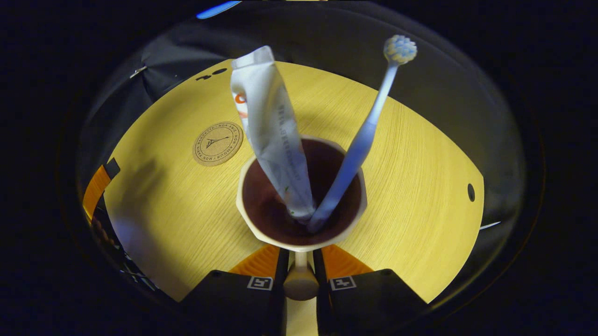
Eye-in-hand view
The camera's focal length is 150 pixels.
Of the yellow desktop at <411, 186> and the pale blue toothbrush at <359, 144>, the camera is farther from the yellow desktop.
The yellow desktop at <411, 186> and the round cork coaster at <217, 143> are 0.326 m apart.
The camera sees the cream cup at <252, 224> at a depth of 0.074 m.
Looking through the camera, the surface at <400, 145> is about 0.224 m away.
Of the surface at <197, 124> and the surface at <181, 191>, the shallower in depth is the surface at <181, 191>.
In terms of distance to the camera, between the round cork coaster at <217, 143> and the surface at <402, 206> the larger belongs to the round cork coaster at <217, 143>.
